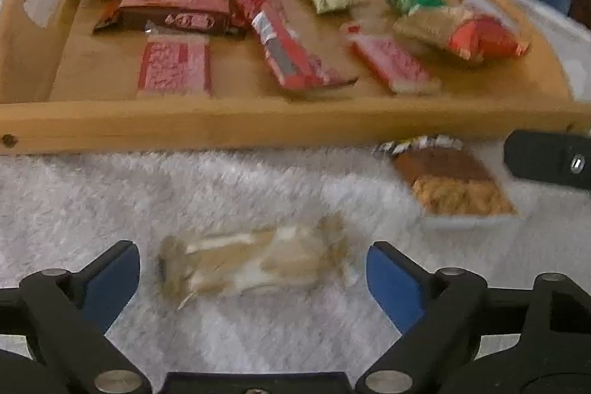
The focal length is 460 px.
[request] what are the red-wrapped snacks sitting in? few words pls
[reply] in the wooden tray
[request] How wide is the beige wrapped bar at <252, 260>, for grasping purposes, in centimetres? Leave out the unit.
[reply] 2.3
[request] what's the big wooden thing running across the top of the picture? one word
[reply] tray
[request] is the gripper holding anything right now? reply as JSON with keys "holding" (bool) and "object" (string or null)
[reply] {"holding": false, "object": null}
